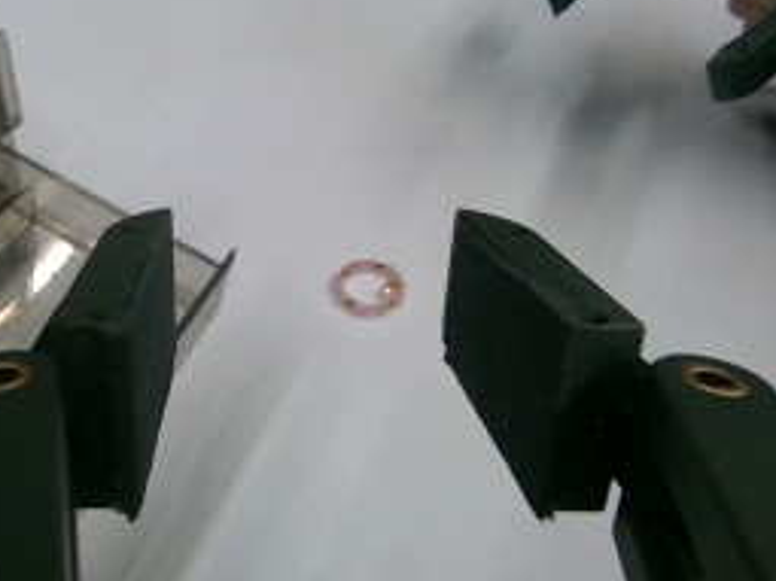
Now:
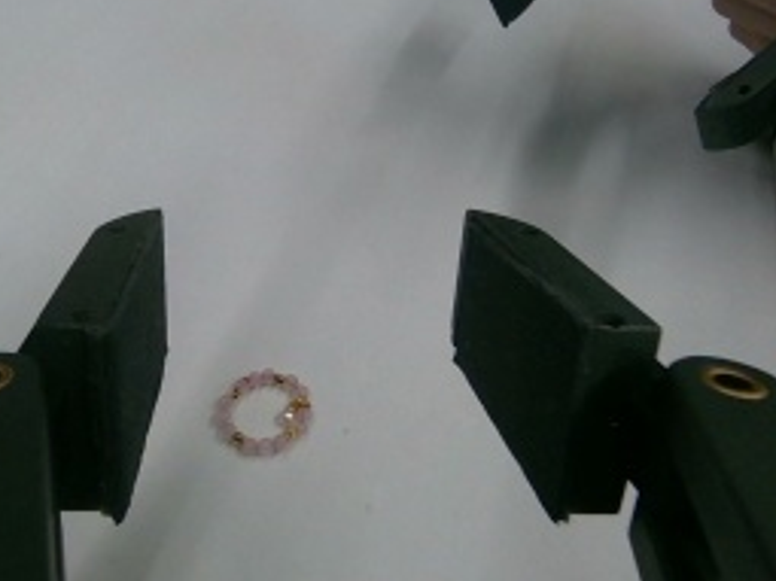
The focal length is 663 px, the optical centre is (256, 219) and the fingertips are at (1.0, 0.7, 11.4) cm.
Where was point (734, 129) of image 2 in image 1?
[737, 82]
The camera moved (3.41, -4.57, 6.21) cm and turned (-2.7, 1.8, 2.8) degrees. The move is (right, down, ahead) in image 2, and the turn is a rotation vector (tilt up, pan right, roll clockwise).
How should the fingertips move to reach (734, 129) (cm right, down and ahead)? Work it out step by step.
Same point in image 1: (737, 82)
Lens distortion: small
With the camera's turn undone = (737, 82) rotated by (2.7, -1.8, -2.8) degrees = (703, 30)
Disparity in y = 30 − 129 = -99 px
Pixels from centre = 30 − 219 = -189 px
Depth = (focal length × move down − pixels from centre × move ahead) ÷ disparity = (663 × (-4.57) − (-189) × 6.21) ÷ (-99) = (-3029.91 − (-1173.69)) ÷ (-99) = -1856.22 ÷ (-99) = 18.7 cm
Right of the camera ≈ 13.6 cm
Down from the camera ≈ -2.6 cm
Offset = (right, down, depth) − fingertips = (13.6, -2.6, 18.7) − (1.0, 0.7, 11.4) = (12.6, -3.3, 7.3) cm
Between the fingers? no
